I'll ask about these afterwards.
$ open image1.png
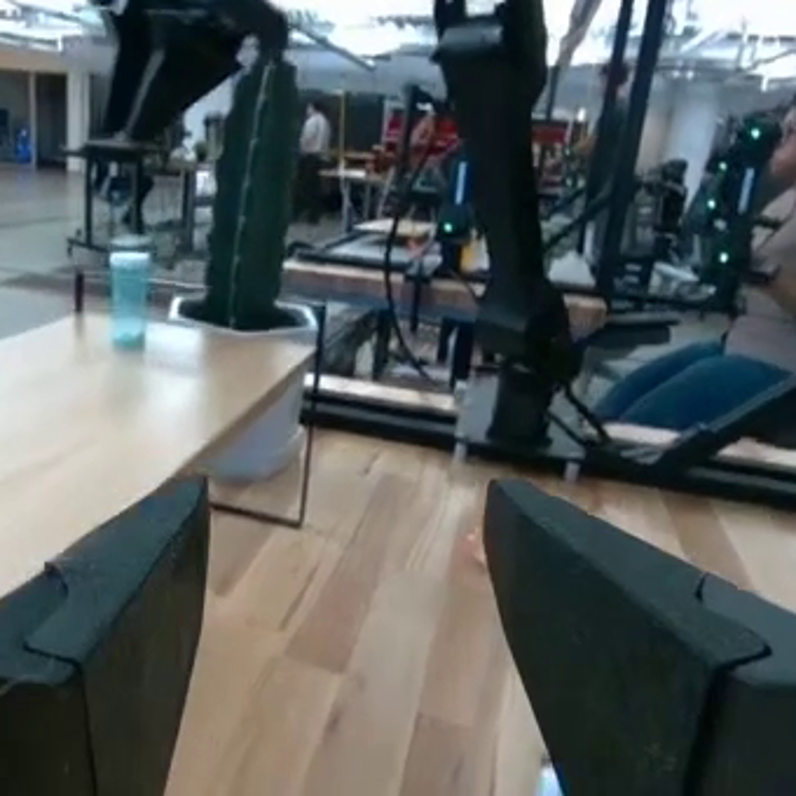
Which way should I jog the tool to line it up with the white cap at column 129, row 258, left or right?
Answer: left
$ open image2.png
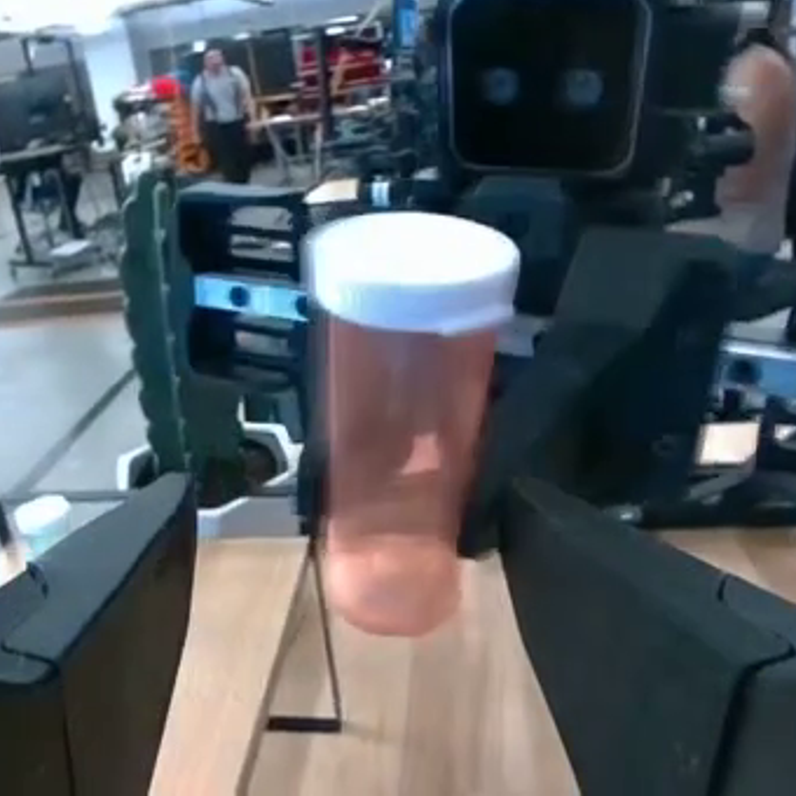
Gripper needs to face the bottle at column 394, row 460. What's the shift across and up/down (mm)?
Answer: 5 to the right; 6 up
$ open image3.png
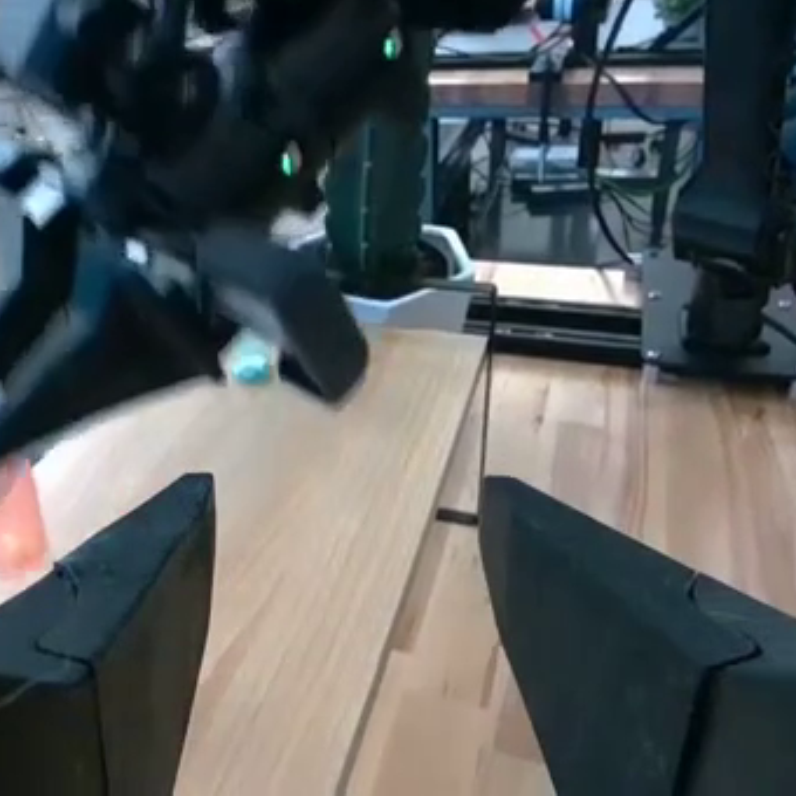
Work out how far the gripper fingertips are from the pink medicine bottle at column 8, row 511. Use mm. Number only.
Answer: 184
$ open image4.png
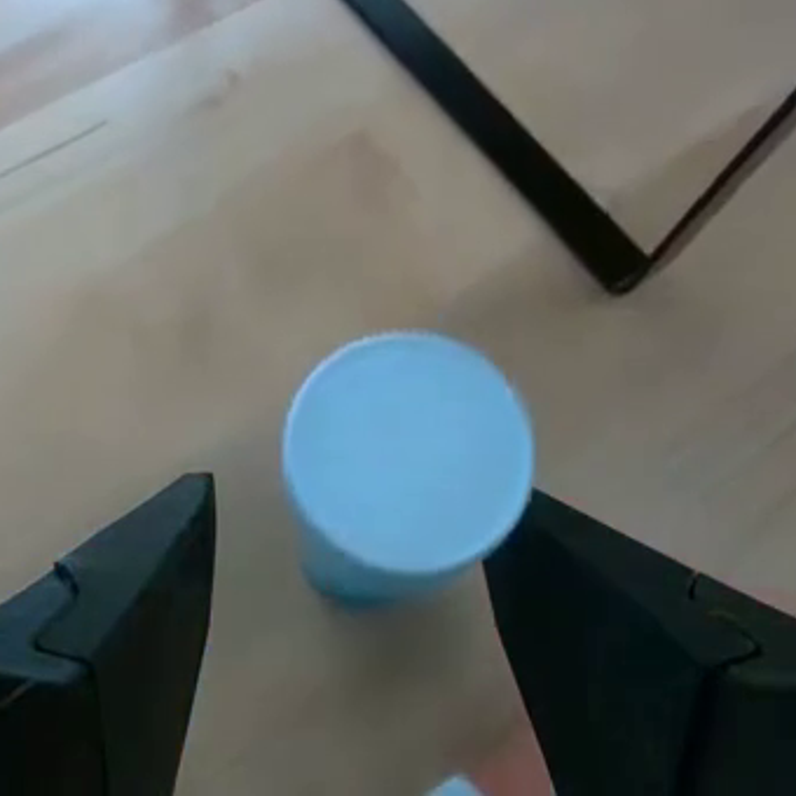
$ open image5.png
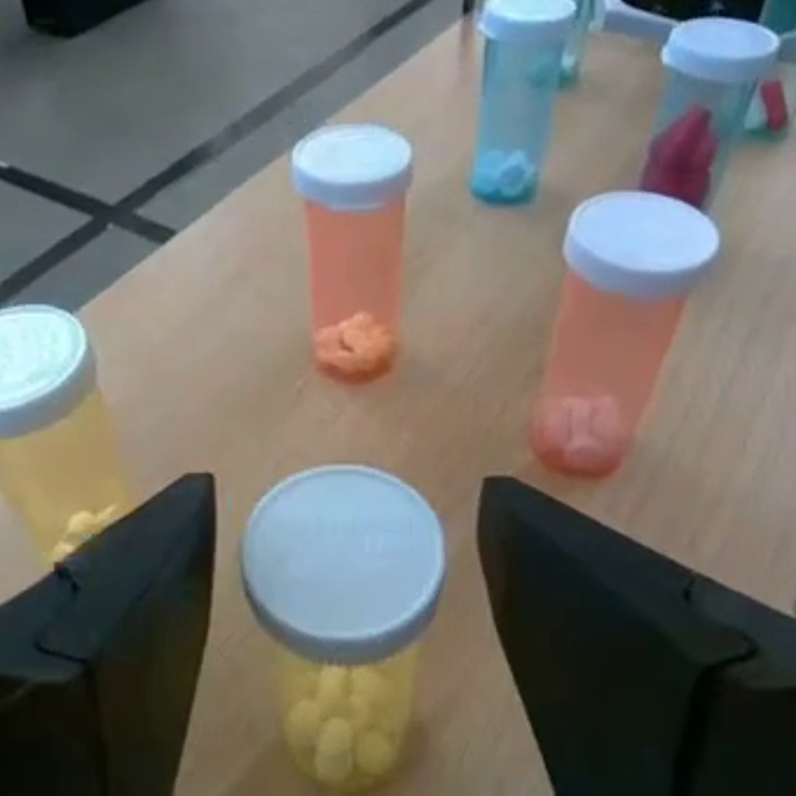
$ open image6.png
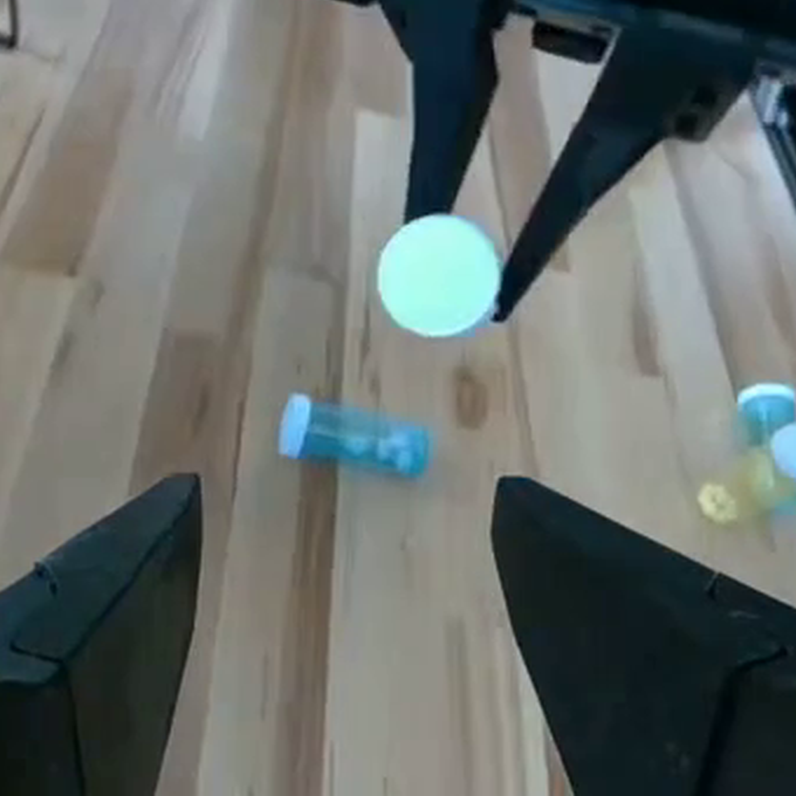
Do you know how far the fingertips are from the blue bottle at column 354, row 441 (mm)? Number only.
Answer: 221
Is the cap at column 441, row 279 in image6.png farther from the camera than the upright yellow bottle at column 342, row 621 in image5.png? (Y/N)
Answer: Y.
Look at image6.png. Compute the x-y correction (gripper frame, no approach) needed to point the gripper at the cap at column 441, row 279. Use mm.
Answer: 23 to the right; 18 up
